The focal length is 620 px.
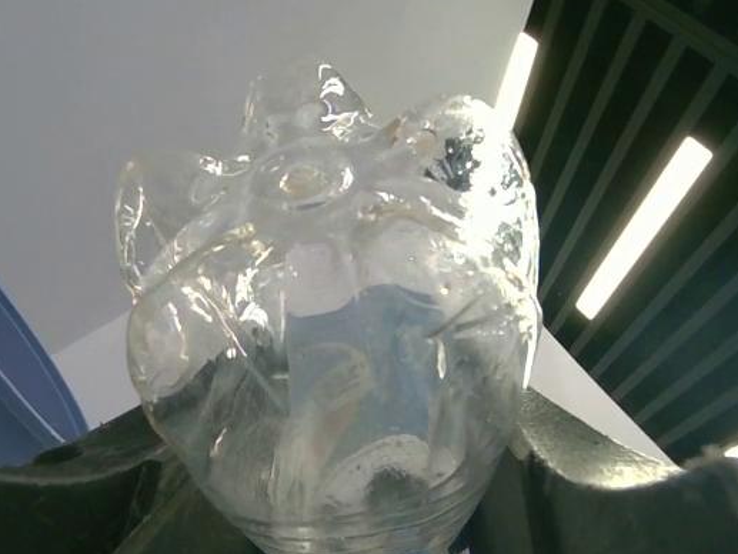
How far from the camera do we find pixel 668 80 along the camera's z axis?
2460 millimetres

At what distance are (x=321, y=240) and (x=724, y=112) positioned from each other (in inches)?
107.14

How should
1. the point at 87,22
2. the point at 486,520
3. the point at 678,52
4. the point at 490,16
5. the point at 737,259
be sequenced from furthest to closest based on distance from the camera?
the point at 737,259
the point at 678,52
the point at 490,16
the point at 87,22
the point at 486,520

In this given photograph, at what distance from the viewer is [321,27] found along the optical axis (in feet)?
2.88

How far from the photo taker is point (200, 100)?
0.83 m

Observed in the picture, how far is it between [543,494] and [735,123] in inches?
107.06

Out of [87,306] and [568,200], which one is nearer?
[87,306]

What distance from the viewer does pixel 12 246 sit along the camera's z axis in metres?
0.79

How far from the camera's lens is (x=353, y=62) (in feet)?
3.18

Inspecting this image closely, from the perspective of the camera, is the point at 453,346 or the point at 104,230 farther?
the point at 104,230

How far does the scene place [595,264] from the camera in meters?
3.21

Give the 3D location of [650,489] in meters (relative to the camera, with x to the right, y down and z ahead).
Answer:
(0.019, 0.014, 0.040)

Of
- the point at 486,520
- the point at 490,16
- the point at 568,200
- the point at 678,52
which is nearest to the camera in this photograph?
the point at 486,520

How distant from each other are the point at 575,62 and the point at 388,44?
6.885 ft

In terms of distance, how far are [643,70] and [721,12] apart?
368 mm

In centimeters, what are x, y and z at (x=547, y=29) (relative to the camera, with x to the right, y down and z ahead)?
(83.7, -115.7, 283.6)

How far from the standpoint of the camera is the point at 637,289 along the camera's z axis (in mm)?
3096

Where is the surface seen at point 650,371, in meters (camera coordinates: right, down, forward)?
(1.518, 0.511, 3.268)

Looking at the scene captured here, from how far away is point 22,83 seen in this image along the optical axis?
25.96 inches

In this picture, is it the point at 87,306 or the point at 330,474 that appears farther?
the point at 87,306

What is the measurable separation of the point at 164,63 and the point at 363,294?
2.527 ft

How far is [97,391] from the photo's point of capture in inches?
37.50

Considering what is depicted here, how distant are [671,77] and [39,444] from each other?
265.3cm
